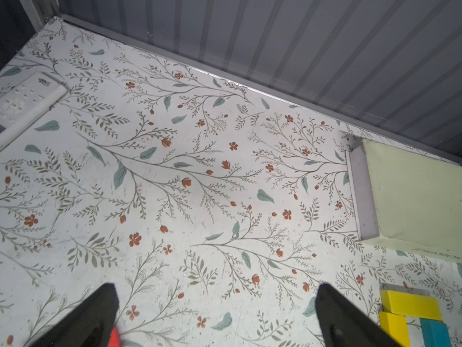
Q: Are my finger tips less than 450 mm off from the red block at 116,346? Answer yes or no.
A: yes
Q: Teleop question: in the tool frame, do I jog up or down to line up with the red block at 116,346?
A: down
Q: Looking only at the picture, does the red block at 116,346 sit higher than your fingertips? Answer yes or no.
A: no
